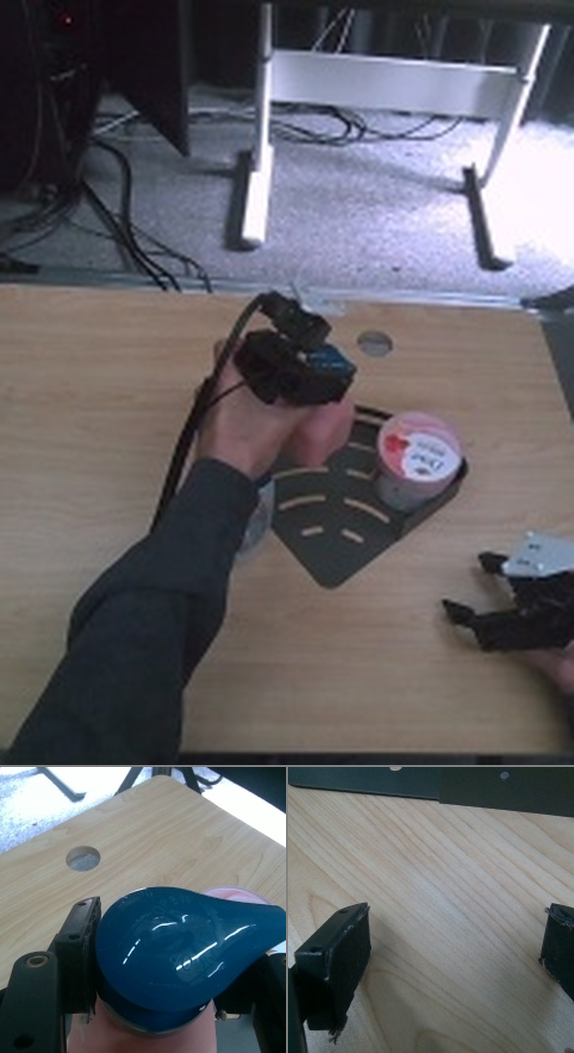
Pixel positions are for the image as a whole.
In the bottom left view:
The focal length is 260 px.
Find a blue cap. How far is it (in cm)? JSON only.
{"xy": [176, 951], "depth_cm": 7.0}
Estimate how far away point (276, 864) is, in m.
0.372
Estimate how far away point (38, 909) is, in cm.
32.7
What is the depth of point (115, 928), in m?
0.077
